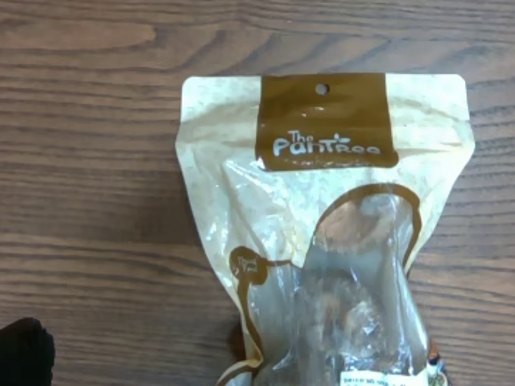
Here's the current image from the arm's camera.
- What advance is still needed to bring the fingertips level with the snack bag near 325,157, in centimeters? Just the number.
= 13.9
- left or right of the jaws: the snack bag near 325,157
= right
